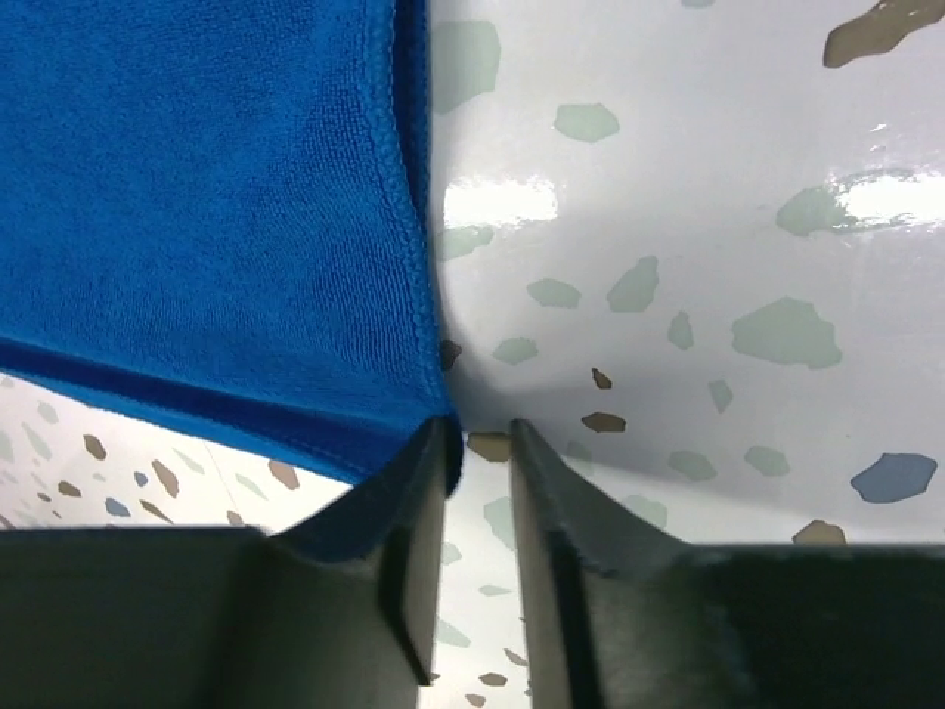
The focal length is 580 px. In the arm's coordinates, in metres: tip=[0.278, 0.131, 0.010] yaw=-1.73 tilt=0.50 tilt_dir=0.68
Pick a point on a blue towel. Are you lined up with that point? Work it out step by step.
Blue towel: pixel (214, 269)
Spot straight below the gripper: (486, 421)
Error right in the picture ~ -0.079 m
Error up in the picture ~ 0.033 m
Picture right, in the arm's axes = (cos(yaw), sin(yaw)) = (cos(-1.73), sin(-1.73)) = (-0.159, -0.987)
Picture up, in the arm's axes = (-sin(yaw), cos(yaw)) = (0.987, -0.159)
Move = error right * picture right + error up * picture up = -0.079 * (-0.159, -0.987) + 0.033 * (0.987, -0.159) = (0.045, 0.073) m
New position = tip + move = (0.278, 0.131) + (0.045, 0.073) = (0.323, 0.204) m
Length of the move = sqrt(0.045**2 + 0.073**2) = 0.086 m
Lined up (within 0.02 m)? 0.086 >= 0.02, so no
